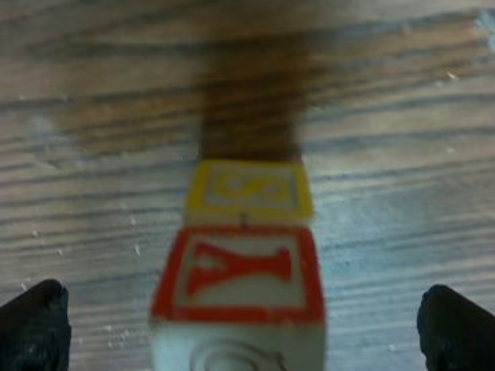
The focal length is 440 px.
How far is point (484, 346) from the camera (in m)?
0.072
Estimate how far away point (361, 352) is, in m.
0.150
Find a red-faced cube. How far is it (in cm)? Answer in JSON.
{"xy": [238, 328], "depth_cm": 7.0}
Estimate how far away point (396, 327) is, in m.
0.146
